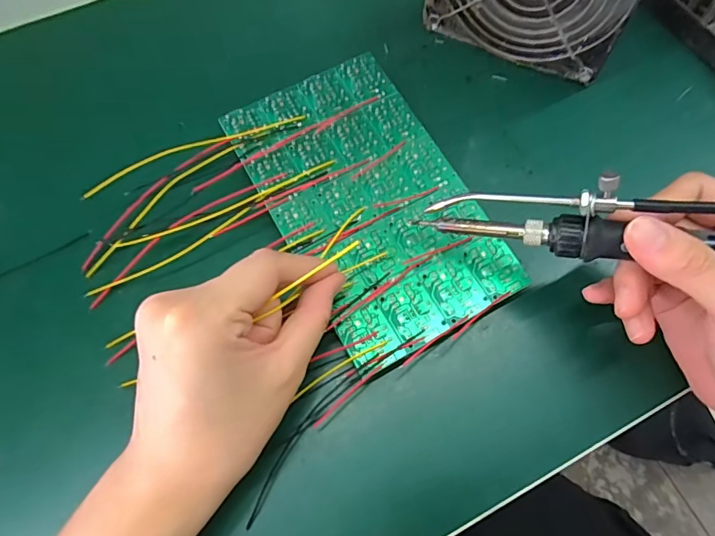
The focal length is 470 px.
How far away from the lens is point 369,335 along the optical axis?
0.23 m

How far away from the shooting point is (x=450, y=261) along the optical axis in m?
0.25

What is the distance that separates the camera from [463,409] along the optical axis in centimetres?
23.8

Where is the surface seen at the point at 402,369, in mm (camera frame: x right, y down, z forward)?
(24, 53, 242)

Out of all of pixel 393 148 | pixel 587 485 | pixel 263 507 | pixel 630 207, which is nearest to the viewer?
pixel 630 207

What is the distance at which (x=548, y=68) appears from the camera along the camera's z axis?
0.999 ft

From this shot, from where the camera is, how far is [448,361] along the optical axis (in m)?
0.24

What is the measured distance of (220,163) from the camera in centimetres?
27.5

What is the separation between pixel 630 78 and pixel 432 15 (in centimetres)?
13.5

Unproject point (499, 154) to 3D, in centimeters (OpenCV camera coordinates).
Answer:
(8.8, -6.9, 28.7)

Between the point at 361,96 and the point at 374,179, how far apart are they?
0.06 metres

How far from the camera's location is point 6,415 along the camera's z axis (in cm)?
24.7

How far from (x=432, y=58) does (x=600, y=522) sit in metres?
0.37

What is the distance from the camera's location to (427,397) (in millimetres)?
241

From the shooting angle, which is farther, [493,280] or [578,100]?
[578,100]

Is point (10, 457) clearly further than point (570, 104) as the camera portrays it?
No

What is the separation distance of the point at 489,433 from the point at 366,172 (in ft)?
0.51

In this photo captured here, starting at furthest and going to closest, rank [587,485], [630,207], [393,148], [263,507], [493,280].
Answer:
[587,485] > [393,148] > [493,280] > [263,507] > [630,207]

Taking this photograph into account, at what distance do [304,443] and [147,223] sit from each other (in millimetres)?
145

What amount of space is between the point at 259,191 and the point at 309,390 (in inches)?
4.44

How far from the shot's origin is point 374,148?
0.900ft

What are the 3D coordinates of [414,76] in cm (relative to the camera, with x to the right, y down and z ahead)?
(3.8, -12.6, 31.2)

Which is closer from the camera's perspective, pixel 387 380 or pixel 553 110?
pixel 387 380
